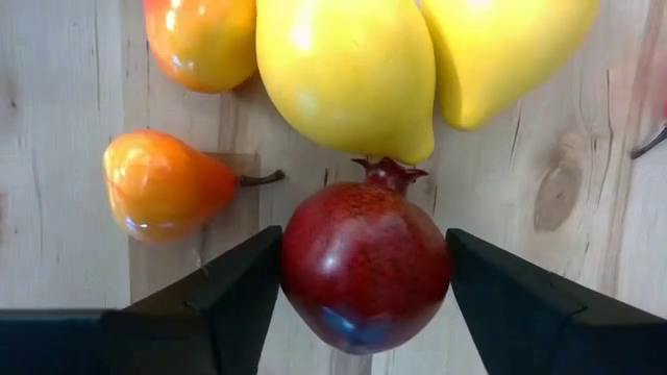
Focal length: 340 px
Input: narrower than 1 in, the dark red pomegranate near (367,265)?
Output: nope
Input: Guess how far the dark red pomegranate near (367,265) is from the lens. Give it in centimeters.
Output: Depth: 8 cm.
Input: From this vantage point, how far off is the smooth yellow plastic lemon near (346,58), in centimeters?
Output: 7 cm or so.
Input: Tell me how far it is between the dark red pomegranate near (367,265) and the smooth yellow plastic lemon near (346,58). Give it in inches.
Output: Somewhere around 2 in.
